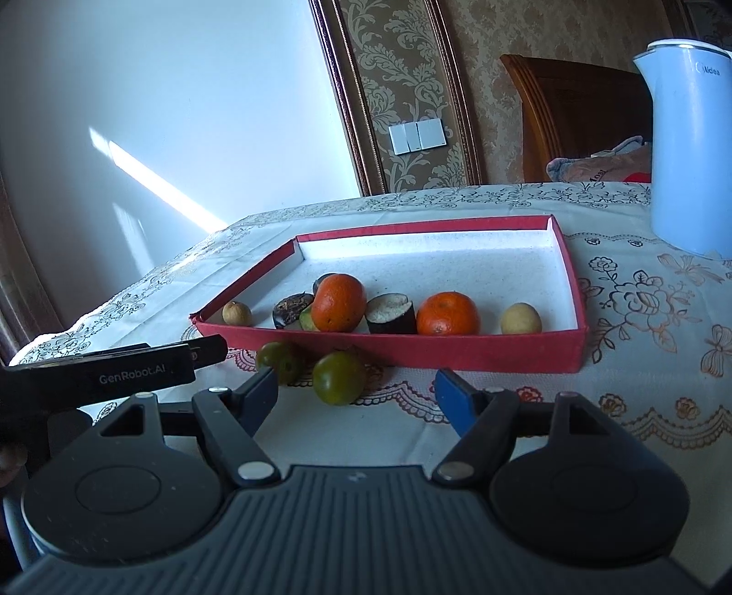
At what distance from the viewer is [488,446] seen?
0.06m

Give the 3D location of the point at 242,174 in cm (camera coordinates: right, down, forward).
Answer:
(-33.8, -34.7, 94.6)

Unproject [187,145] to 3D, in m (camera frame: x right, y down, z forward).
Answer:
(-0.503, -0.435, 0.874)

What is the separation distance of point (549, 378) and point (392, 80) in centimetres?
96.7

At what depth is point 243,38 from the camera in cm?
77.5

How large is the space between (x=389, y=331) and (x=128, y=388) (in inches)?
6.29

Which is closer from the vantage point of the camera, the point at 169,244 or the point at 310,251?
the point at 310,251

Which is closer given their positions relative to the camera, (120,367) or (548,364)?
(120,367)

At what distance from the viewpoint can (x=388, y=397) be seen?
0.668ft

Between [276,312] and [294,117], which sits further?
[294,117]

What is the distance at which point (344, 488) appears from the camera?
2.04 inches

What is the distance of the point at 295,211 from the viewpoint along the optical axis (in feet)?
2.58

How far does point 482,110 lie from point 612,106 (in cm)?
70.2

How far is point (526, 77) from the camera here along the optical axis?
36.06 inches

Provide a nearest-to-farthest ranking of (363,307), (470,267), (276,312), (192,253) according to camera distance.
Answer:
(363,307)
(276,312)
(470,267)
(192,253)

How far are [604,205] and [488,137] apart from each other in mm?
795

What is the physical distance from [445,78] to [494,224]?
836mm

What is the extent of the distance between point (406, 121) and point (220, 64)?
59.7 cm

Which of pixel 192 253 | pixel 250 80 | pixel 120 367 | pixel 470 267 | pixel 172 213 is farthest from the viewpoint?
pixel 172 213

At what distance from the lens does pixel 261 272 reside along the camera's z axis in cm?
39.1

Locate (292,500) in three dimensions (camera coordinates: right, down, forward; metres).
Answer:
(-0.010, 0.035, 0.048)

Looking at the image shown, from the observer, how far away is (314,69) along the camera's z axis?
0.85 m

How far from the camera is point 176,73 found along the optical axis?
30.72 inches
